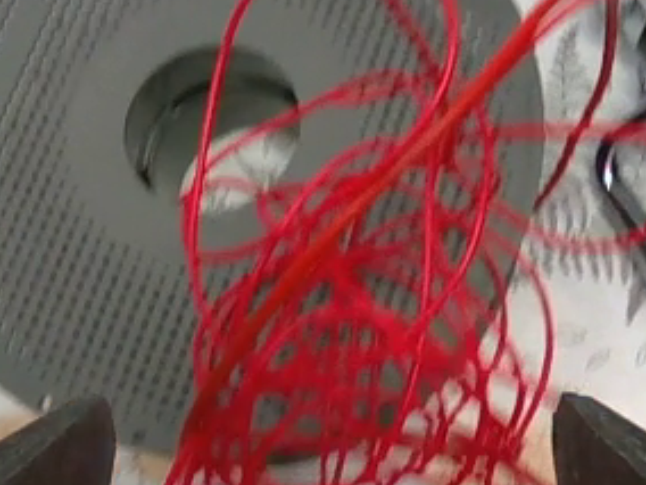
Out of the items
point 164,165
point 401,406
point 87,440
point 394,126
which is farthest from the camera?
point 164,165

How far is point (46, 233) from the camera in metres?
0.269

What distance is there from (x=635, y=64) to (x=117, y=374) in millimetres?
219

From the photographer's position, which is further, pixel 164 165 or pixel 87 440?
pixel 164 165

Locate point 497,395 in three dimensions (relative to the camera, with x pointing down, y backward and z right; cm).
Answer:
(5.3, -30.4, 6.0)

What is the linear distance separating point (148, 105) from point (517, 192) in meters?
0.122

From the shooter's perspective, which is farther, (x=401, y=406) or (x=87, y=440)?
(x=401, y=406)

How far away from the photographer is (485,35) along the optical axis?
272 mm

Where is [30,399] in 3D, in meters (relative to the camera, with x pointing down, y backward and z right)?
(0.045, -0.254, -0.084)

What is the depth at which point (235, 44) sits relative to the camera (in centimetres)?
28.3

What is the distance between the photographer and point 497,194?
0.257m

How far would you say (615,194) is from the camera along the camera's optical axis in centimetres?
31.3

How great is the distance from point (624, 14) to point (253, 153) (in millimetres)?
143

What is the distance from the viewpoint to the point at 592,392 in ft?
0.986

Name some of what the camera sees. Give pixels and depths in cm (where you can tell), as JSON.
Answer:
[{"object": "cables", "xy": [351, 349]}, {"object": "grey spool", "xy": [44, 133], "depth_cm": 28.0}]

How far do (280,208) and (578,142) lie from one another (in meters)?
0.126

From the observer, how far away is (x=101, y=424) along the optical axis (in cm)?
14.2

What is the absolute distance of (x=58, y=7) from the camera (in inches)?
11.54
